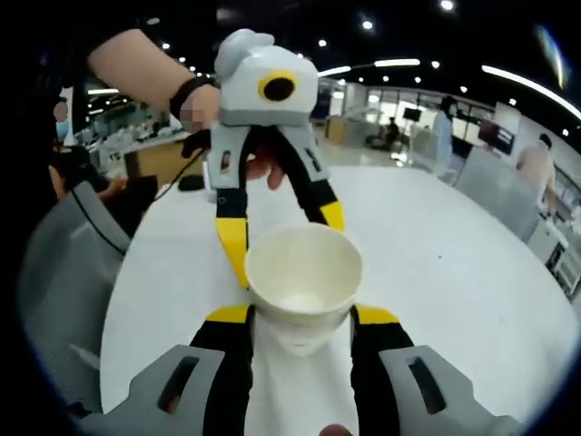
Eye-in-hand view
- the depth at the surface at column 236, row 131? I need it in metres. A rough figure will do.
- roughly 0.14 m
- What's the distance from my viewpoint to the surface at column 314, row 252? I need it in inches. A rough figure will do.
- roughly 5 in
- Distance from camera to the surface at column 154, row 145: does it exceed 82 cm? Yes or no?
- yes
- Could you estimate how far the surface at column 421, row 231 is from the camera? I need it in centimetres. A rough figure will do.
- roughly 38 cm
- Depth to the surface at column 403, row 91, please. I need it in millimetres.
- roughly 3940 mm
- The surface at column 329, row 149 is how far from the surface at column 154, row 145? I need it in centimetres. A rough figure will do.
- roughly 364 cm
